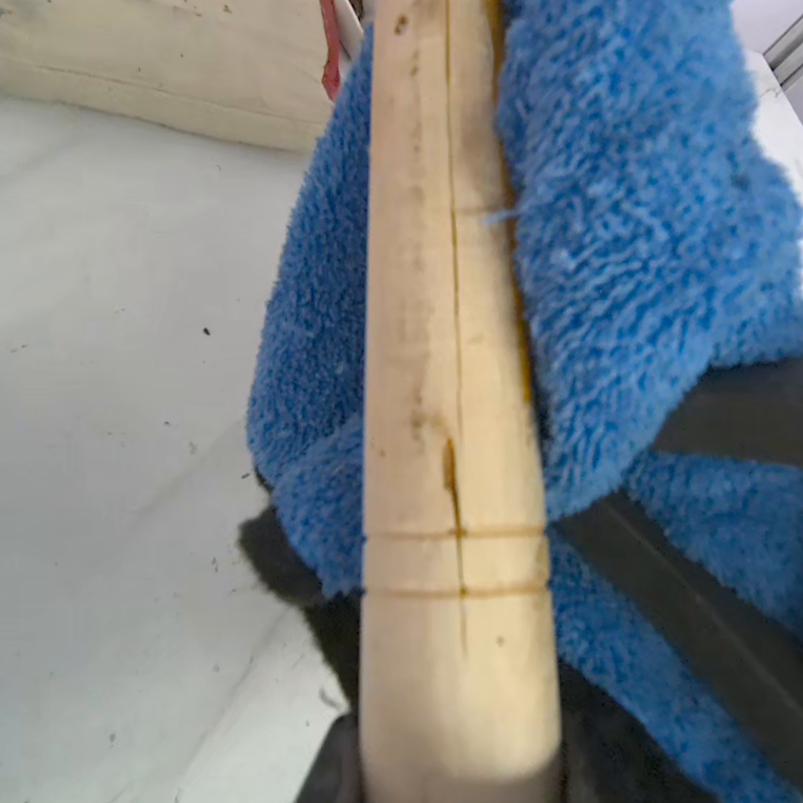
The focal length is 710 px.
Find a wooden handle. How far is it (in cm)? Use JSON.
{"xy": [460, 708], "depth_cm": 7.8}
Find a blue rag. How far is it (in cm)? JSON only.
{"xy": [656, 213], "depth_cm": 8.8}
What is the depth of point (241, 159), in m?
0.280
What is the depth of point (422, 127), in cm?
9.4
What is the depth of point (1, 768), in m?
0.165
